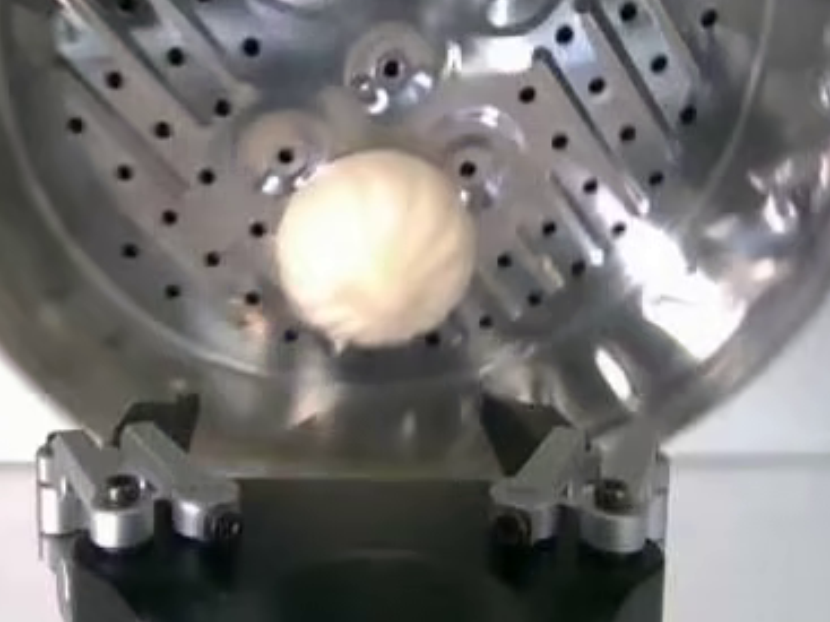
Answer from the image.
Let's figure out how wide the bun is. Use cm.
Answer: 8
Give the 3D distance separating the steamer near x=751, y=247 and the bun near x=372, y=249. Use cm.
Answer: 14
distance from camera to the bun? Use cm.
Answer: 26
